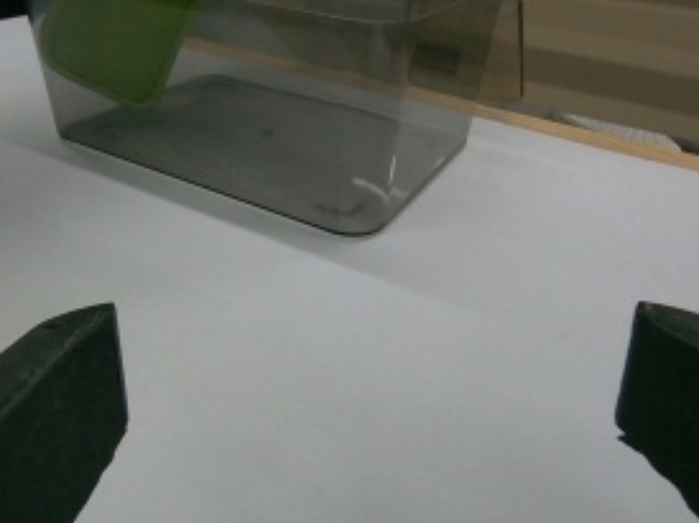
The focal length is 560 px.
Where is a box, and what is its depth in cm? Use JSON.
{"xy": [281, 93], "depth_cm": 24.0}
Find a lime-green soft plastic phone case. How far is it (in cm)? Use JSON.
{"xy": [116, 26], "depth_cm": 26.9}
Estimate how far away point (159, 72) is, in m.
0.269
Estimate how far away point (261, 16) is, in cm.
22.6
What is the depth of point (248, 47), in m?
0.236
